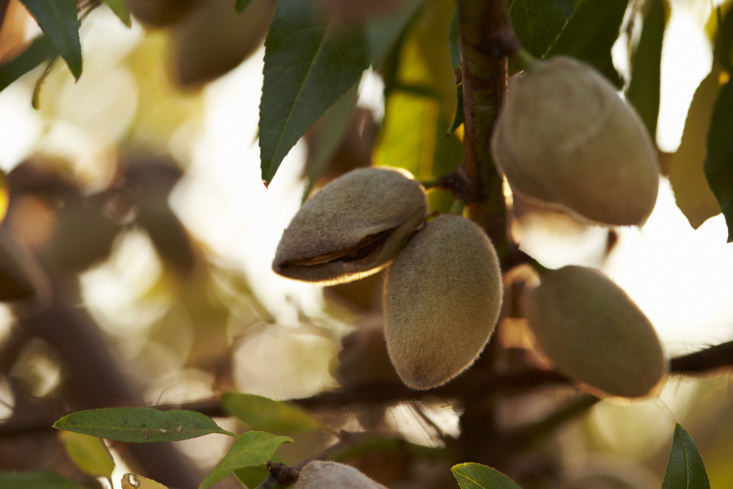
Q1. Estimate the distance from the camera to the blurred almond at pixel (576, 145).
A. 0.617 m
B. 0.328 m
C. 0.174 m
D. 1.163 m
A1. C.

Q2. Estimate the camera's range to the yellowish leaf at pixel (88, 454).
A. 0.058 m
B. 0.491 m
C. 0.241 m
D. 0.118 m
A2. C.

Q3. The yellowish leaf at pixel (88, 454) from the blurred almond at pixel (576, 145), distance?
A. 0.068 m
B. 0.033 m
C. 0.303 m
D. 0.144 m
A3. D.

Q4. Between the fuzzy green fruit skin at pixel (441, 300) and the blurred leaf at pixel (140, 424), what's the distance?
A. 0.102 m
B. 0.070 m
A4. B.

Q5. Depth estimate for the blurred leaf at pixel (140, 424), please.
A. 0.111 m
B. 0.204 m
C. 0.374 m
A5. B.

